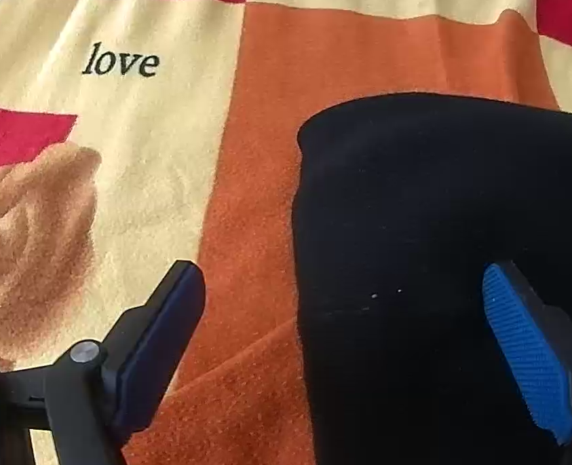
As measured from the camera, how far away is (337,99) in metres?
0.23

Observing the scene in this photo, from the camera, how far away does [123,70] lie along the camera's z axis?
0.23m

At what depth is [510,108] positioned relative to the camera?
0.459ft

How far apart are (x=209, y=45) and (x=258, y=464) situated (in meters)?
0.23

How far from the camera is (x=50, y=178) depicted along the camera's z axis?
0.19 m

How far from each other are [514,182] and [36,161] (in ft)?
0.75

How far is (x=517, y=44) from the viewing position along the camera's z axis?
0.23 metres

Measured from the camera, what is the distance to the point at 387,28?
0.805ft

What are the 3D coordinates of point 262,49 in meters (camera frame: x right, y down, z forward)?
(-0.017, -0.110, 0.237)

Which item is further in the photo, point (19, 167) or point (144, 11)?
point (144, 11)

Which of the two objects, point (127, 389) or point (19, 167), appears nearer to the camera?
point (127, 389)

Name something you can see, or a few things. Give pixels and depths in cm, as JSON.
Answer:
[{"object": "patterned blanket", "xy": [385, 49], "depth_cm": 24.0}]

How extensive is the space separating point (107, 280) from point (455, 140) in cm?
15.0

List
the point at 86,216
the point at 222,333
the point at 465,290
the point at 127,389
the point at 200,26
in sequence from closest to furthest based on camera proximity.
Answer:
the point at 127,389
the point at 465,290
the point at 222,333
the point at 86,216
the point at 200,26

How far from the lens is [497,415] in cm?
11.1

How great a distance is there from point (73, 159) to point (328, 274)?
0.15 meters

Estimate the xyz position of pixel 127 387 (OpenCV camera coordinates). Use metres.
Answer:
(-0.032, 0.032, 0.075)

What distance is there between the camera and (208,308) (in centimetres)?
16.5
